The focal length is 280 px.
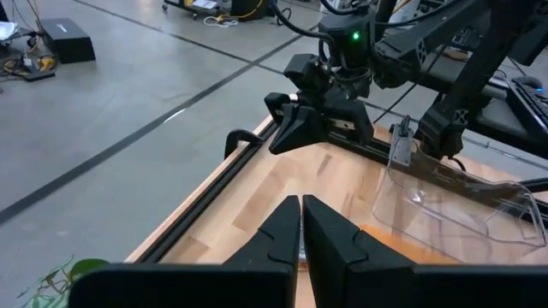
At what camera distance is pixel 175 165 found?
5.623 ft

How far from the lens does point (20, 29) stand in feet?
8.12

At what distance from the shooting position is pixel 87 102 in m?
2.08

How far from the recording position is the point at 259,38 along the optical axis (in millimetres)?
3805

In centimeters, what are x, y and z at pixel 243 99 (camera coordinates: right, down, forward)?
(-29.2, -50.8, 247.8)

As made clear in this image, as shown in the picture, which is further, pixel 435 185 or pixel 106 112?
pixel 106 112

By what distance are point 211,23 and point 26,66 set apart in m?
2.32

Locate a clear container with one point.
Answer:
(445, 197)

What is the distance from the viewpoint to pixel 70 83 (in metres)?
2.23

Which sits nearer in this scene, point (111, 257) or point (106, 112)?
point (111, 257)

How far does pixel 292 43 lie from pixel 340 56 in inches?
149.45

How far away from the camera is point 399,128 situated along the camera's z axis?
0.77 meters

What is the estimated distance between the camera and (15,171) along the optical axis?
1497mm

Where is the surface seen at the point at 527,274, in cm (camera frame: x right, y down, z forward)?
(3.2, 1.5, 3.5)

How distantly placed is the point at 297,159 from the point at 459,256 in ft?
1.18

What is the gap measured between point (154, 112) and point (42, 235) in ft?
3.69

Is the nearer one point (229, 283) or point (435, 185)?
point (229, 283)

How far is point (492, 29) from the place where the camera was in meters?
0.48
